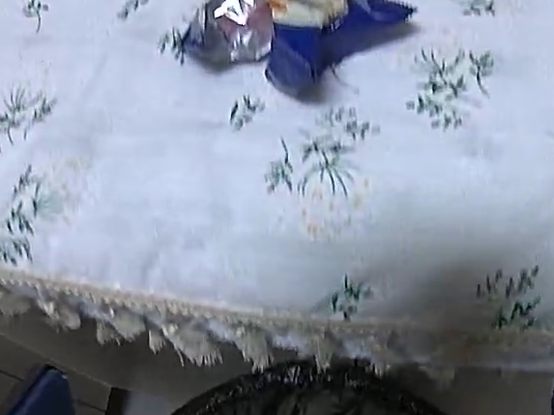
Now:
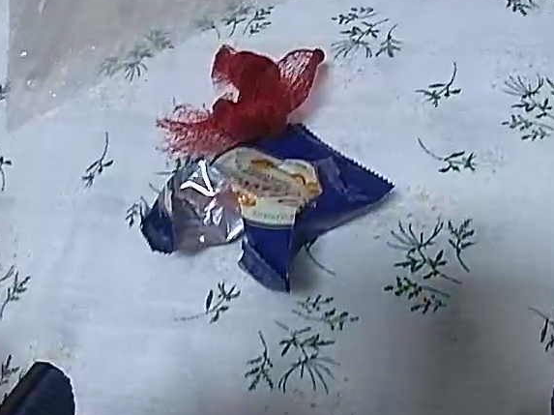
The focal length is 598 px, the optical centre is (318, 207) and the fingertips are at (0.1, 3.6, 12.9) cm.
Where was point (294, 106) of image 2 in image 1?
out of view
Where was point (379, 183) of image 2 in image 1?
[404, 8]
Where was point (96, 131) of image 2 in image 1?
out of view
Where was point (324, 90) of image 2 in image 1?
out of view
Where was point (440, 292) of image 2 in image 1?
[460, 111]
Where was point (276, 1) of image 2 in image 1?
out of view
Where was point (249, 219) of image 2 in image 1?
[280, 23]
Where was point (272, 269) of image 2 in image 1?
[300, 63]
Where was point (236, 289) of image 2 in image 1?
[261, 102]
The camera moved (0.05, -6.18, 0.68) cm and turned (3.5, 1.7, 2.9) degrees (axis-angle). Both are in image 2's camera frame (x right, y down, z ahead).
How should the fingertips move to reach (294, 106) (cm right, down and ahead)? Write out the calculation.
Same point in image 1: out of view, so can't triangulate
Depth by eye ≈ 26.6 cm
Right of the camera = (x − centre x) × depth ÷ focal length = (294 − 318) × 26.6 ÷ 598 = -1.1 cm
Down from the camera = (y − centre y) × depth ÷ focal length = (106 − 207) × 26.6 ÷ 598 = -4.5 cm
Offset = (right, down, depth) − fingertips = (-1.1, -4.5, 26.6) − (0.1, 3.6, 12.9) = (-1.2, -8.1, 13.7) cm
Would the fingertips close on that exact spot? no
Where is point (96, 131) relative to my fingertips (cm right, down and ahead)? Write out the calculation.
Same point in image 1: out of view, so can't triangulate
Depth by eye ≈ 29.4 cm
Right of the camera ≈ -11.5 cm
Down from the camera ≈ -4.0 cm
Offset = (right, down, depth) − fingertips = (-11.5, -4.0, 29.4) − (0.1, 3.6, 12.9) = (-11.6, -7.6, 16.5) cm
Would the fingertips close on that exact spot? no
